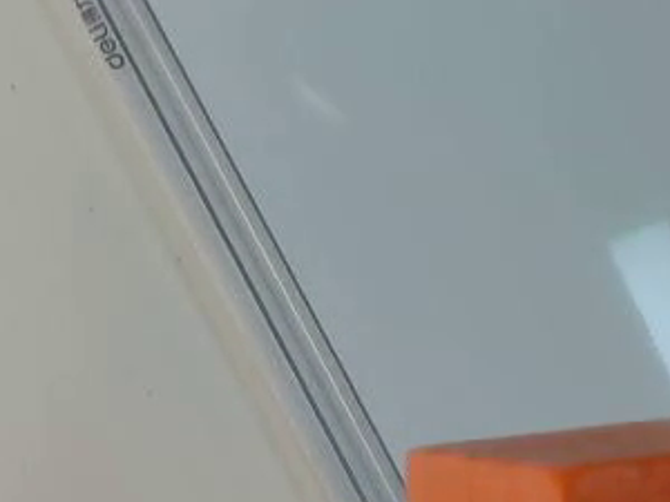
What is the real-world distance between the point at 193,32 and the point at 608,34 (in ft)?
0.36

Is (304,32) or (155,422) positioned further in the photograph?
(304,32)

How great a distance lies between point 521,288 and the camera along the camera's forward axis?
0.34 m

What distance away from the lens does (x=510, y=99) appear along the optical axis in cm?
35.5

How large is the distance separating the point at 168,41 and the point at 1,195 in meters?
0.06

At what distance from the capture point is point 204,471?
32.9cm

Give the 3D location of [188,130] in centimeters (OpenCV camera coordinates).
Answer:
(-3.7, -3.1, 34.7)

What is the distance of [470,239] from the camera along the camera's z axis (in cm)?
34.5

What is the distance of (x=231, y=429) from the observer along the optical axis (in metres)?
0.33

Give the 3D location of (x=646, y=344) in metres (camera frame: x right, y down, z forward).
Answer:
(0.078, 0.023, 0.342)

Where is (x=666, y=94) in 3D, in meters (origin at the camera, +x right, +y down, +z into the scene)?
(0.086, -0.041, 0.358)

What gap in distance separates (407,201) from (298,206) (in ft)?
0.09

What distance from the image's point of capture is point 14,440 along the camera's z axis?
32.7 cm

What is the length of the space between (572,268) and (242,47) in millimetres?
101

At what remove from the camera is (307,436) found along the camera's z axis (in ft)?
1.09

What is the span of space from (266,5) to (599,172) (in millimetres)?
96

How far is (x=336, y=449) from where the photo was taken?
13.04 inches

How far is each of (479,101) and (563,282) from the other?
0.170 feet

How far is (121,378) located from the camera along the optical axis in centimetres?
33.3
